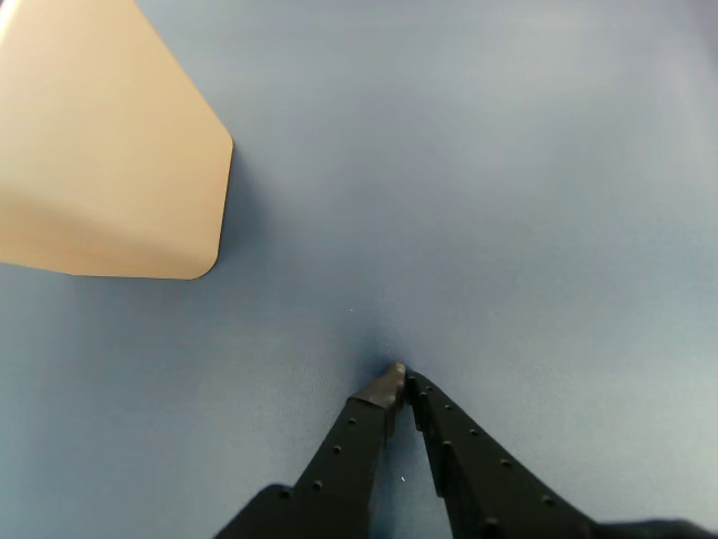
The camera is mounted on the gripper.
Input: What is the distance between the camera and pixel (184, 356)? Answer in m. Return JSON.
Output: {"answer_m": 0.146}
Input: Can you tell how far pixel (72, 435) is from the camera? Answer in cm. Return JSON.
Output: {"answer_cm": 14.4}
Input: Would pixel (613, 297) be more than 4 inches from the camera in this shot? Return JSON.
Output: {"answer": true}
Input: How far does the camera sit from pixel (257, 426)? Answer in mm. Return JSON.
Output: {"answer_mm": 135}
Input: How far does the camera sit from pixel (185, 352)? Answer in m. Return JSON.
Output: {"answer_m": 0.147}
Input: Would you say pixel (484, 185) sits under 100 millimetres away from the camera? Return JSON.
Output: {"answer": false}
